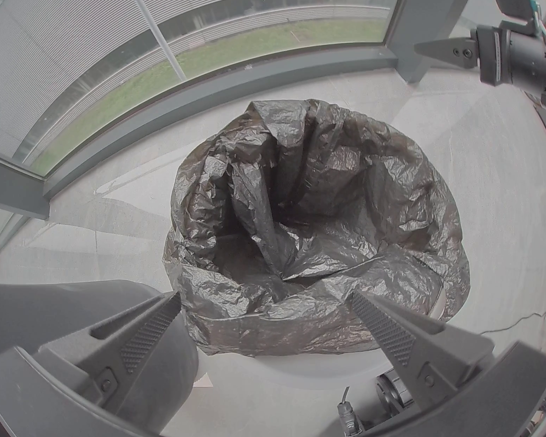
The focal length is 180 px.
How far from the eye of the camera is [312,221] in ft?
0.823

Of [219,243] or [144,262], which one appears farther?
[144,262]

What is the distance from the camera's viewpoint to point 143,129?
0.405 meters

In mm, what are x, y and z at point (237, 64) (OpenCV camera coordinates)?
(-95, -417, 390)

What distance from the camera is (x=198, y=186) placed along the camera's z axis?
0.432ft

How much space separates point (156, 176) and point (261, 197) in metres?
0.404

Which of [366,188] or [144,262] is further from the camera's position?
[144,262]

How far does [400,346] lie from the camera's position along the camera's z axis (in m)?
0.056

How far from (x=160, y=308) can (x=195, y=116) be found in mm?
504

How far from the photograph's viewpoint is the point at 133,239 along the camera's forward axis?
0.388 m

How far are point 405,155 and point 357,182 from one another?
0.069 m

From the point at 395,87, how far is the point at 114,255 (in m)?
0.943

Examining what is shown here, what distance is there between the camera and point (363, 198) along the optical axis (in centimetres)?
20.8

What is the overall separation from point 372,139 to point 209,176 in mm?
145

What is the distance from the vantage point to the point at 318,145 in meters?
0.157

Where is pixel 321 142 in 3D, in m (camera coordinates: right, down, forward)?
(0.044, -0.068, 0.154)

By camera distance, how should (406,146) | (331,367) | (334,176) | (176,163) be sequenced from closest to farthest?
(406,146), (334,176), (331,367), (176,163)

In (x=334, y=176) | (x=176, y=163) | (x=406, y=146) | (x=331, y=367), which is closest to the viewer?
(x=406, y=146)

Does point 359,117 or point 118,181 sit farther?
point 118,181

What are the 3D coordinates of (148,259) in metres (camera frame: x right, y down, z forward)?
(-0.295, 0.102, 0.377)

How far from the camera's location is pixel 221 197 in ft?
0.476

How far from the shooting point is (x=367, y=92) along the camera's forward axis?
41.0 cm

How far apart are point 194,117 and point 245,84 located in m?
0.165
